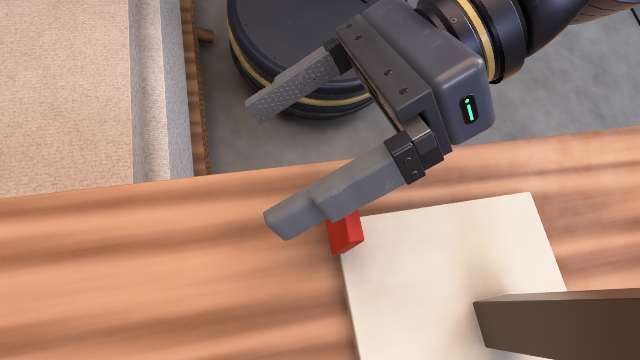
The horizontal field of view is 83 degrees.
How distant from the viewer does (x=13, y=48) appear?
0.590m

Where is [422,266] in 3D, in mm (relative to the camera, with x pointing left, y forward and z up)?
(-96, 340, -81)

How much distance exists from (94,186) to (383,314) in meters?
0.464

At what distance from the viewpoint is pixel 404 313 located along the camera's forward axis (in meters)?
0.323

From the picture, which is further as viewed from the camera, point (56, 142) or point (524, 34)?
point (56, 142)

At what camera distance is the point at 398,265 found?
0.336 meters

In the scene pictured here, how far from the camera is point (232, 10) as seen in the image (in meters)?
1.049

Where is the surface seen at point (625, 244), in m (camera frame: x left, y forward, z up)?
(-0.336, 0.397, -0.071)

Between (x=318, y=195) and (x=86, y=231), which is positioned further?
(x=86, y=231)

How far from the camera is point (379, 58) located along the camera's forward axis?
0.666 feet

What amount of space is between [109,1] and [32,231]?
0.517 m

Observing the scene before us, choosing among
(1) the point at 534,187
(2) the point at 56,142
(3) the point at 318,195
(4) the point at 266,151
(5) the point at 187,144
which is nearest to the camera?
(3) the point at 318,195

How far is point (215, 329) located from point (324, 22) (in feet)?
3.248

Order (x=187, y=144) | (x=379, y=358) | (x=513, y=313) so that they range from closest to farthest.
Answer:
(x=513, y=313) < (x=379, y=358) < (x=187, y=144)

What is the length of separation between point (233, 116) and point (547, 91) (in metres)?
1.260

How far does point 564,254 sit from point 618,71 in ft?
5.544

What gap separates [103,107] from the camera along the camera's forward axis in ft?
1.909

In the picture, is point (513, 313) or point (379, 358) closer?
point (513, 313)

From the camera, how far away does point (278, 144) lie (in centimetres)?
120.9

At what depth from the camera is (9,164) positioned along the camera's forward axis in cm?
53.0

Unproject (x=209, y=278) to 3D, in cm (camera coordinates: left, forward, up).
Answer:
(9.7, 31.7, -8.7)

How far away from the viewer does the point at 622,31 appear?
1.673 m

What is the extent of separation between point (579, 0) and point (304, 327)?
0.294 meters
